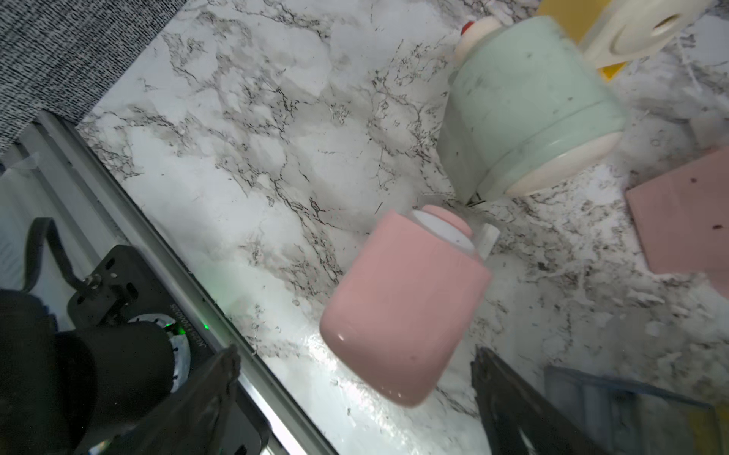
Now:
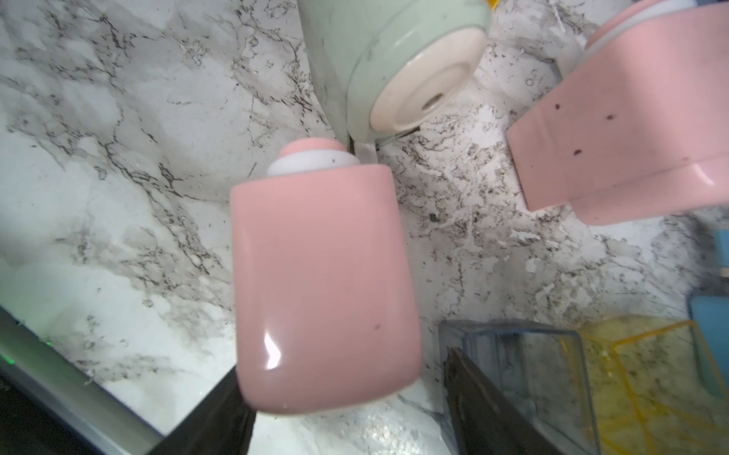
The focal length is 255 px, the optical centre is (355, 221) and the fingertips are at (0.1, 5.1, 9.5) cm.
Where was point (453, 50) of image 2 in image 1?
[594, 148]
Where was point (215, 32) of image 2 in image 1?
[356, 98]
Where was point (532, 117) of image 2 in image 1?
[661, 185]
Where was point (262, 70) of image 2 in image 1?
[390, 128]
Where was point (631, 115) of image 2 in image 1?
out of view
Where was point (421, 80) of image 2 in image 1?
[561, 168]
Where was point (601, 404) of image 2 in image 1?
out of view
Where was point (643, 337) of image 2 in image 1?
out of view
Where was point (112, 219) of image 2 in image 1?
[275, 235]
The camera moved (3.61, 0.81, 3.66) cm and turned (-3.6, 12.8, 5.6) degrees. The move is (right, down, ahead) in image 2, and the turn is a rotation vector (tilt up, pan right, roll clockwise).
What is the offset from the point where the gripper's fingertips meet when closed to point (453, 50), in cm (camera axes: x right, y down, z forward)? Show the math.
Same point in image 1: (594, 148)
Lens distortion: small, but non-square pixels can throw off triangulation
Estimated depth: about 8.3 cm
Right of the camera: about 3.2 cm
Down from the camera: about -5.1 cm
From the fingertips = (right, down, depth) - fingertips = (3.2, -5.1, 8.3) - (0.1, 5.1, 9.5) = (3.1, -10.2, -1.2) cm
If I closed now, would that point be between the fingertips? no
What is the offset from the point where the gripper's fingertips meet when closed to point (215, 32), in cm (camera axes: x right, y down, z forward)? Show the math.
Same point in image 1: (356, 98)
Lens distortion: small
With the camera's turn undone = (356, 98) rotated by (3.6, -12.8, -5.6) degrees = (283, 77)
Shift in x = 283 - 215 = 68 px
Pixels from centre = 283 - 355 = -72 px
Depth = (focal length * move right - pixels from centre * move ahead) / shift = (255 * 3.61 - (-72) * 3.66) / 68 = (920.55 - (-263.52)) / 68 = 1184.07 / 68 = 17.4 cm
Right of the camera: about -9.5 cm
Down from the camera: about -12.0 cm
From the fingertips = (right, down, depth) - fingertips = (-9.5, -12.0, 17.4) - (0.1, 5.1, 9.5) = (-9.6, -17.1, 7.9) cm
If I closed now, would that point be between the fingertips? no
